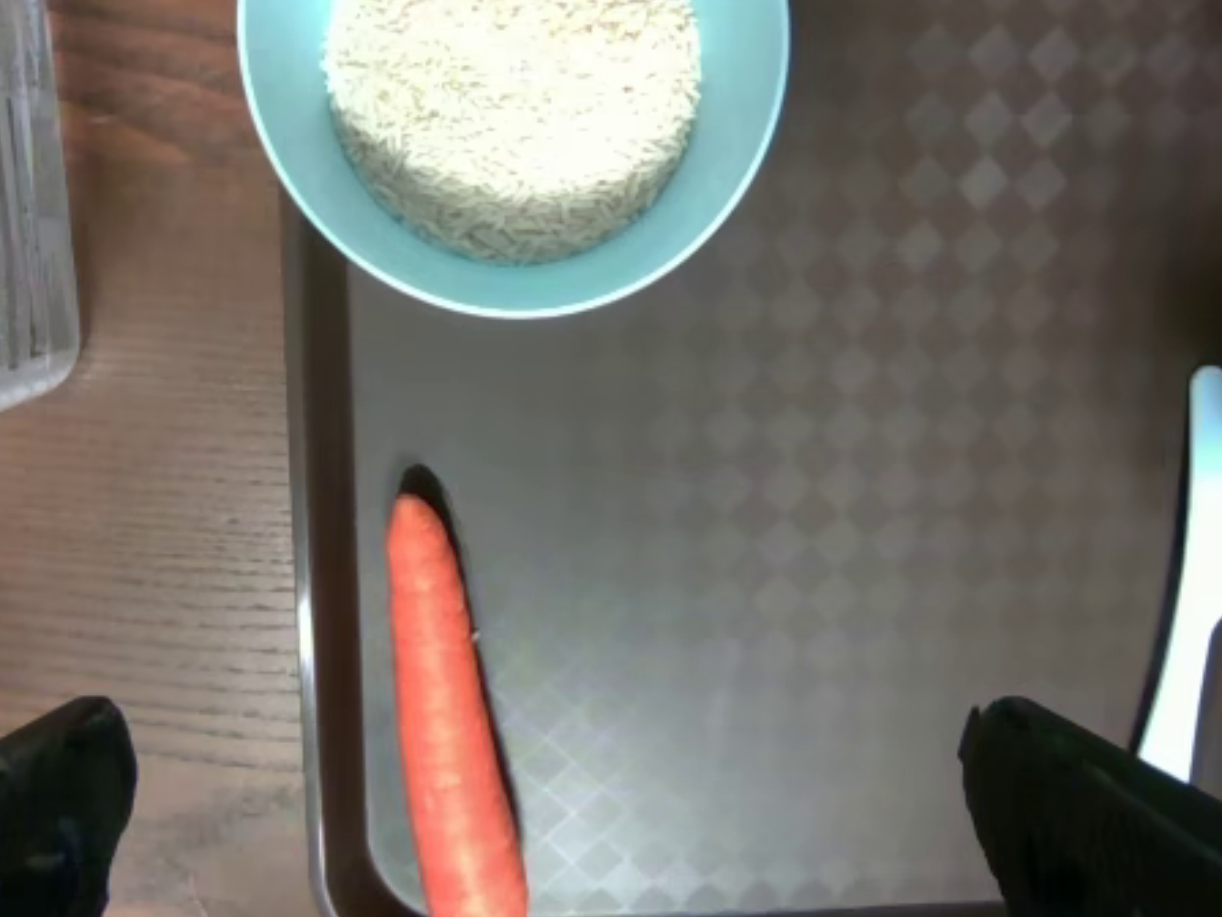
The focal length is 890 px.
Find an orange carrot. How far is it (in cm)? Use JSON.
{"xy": [459, 811], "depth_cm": 25.0}
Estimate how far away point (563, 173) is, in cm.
23.0
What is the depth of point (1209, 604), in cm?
27.7
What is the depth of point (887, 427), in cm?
26.3
